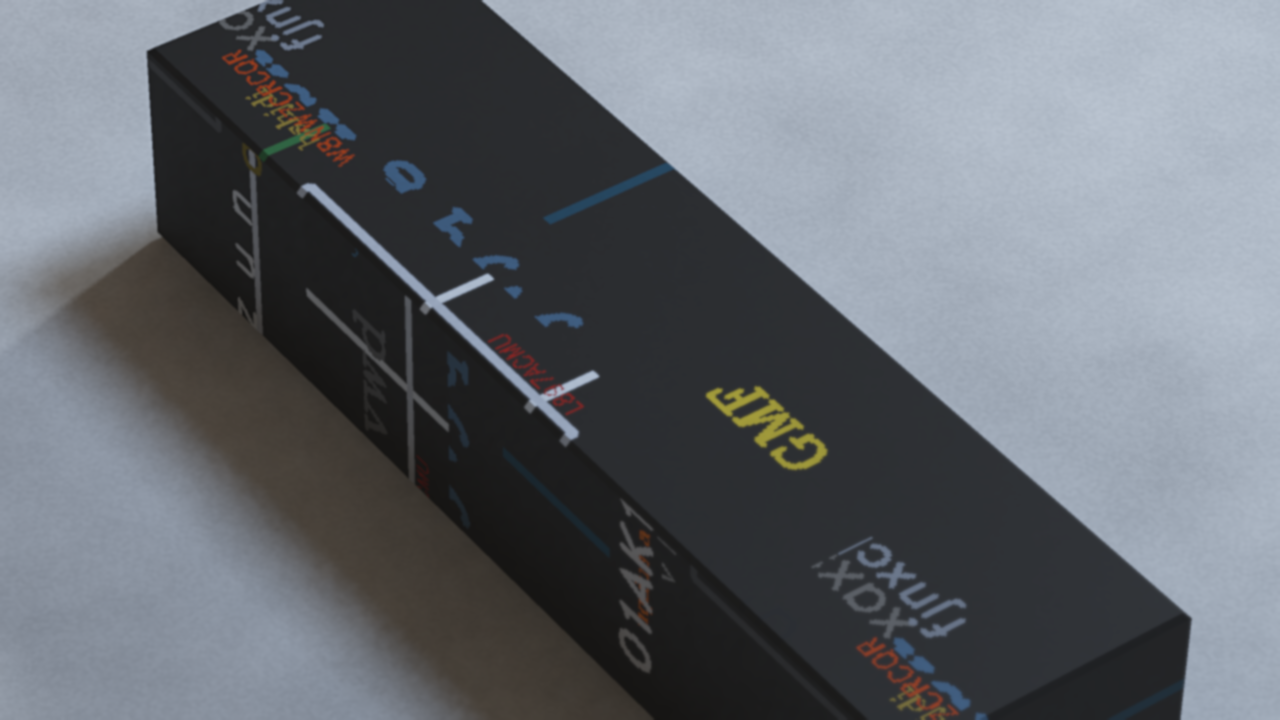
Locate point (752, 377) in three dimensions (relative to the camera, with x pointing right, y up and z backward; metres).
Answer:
(0.015, -0.002, -0.690)

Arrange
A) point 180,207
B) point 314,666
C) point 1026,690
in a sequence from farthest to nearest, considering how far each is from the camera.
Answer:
point 180,207, point 314,666, point 1026,690

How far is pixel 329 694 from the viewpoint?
0.693 m

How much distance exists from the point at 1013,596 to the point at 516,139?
110 millimetres

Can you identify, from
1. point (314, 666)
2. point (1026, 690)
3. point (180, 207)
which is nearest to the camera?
point (1026, 690)

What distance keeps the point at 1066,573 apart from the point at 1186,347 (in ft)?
0.306

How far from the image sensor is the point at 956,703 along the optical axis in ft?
2.115

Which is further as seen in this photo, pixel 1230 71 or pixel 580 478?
pixel 1230 71

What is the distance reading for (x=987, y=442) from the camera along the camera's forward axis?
2.233 ft

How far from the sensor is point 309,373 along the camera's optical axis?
2.421 feet

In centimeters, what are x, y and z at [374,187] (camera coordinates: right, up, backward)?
(-3.6, 2.3, -71.8)

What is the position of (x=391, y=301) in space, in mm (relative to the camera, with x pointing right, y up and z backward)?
(-33, 8, -707)

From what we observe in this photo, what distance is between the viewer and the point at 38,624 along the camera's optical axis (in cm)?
70.3

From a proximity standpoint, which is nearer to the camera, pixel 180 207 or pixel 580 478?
pixel 580 478

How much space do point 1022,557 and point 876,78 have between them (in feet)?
0.478

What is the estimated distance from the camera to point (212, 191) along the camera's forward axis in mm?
741

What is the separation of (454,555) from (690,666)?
0.169 ft

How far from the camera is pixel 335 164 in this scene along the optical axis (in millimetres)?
722

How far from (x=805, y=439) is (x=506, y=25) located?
0.095 m

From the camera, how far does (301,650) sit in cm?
70.0

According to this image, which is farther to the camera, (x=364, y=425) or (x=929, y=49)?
(x=929, y=49)

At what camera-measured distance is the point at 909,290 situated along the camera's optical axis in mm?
757
